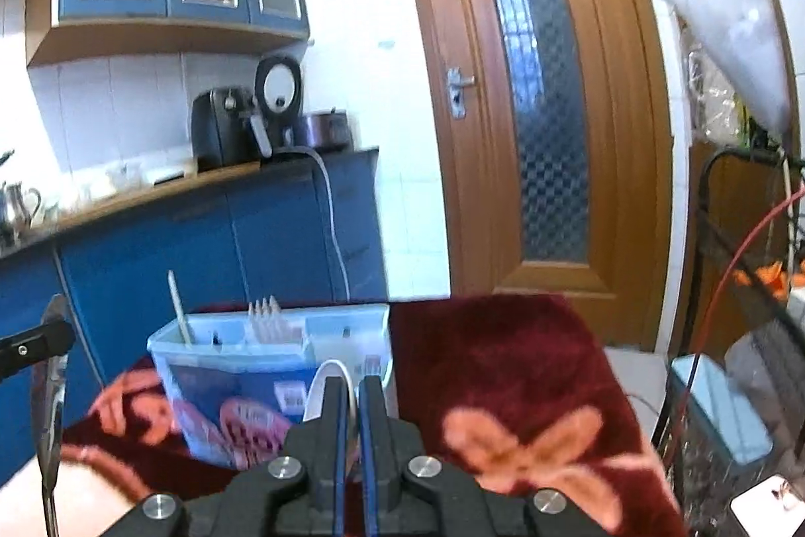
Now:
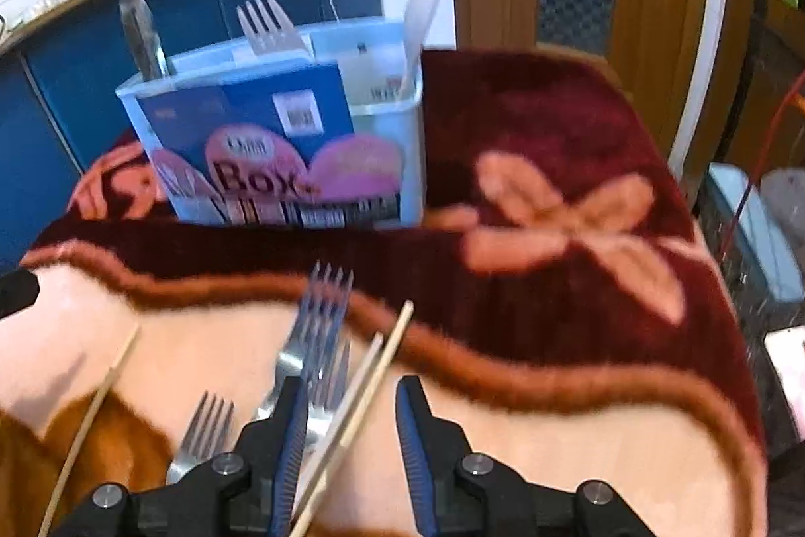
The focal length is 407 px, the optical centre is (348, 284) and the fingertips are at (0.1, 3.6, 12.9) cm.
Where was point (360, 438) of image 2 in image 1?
out of view
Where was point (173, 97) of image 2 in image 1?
[196, 369]
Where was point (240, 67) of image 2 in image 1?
[249, 354]
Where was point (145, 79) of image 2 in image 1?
[172, 339]
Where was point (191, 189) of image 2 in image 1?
[205, 435]
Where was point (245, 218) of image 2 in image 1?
[248, 464]
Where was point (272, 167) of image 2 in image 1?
[272, 432]
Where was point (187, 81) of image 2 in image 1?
[206, 358]
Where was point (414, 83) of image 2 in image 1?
[385, 368]
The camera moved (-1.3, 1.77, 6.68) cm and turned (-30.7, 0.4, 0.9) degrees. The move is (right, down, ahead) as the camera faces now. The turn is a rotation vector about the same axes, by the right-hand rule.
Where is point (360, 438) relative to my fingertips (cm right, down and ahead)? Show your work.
Same point in image 1: out of view, so can't triangulate
Depth by eye ≈ 16.8 cm
Right of the camera ≈ 0.5 cm
Down from the camera ≈ 6.7 cm
From the fingertips = (right, down, depth) - fingertips = (0.5, 6.7, 16.8) - (0.1, 3.6, 12.9) = (0.4, 3.1, 3.9) cm
Is that point where the fingertips would close? no
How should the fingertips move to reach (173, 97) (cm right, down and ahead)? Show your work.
Same point in image 1: (196, 369)
Lens distortion: too large to triangulate
Depth by eye ≈ 18.4 cm
Right of the camera ≈ -9.2 cm
Down from the camera ≈ -9.9 cm
From the fingertips = (right, down, depth) - fingertips = (-9.2, -9.9, 18.4) - (0.1, 3.6, 12.9) = (-9.3, -13.5, 5.5) cm
Is that point where the fingertips would close? no
